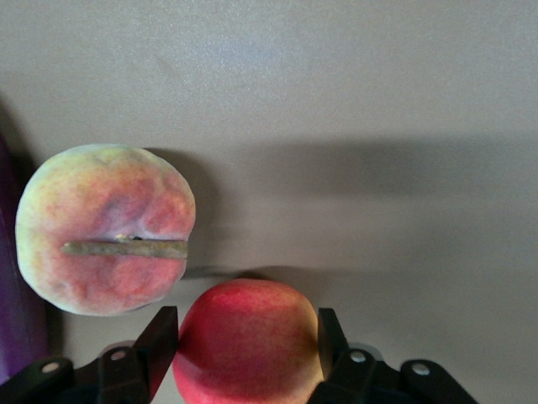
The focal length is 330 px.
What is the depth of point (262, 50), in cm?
16.3
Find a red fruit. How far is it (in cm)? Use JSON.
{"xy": [248, 336], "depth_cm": 14.0}
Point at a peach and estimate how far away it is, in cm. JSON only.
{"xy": [106, 228], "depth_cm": 12.7}
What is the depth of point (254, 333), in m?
0.141
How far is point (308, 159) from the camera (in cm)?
17.6
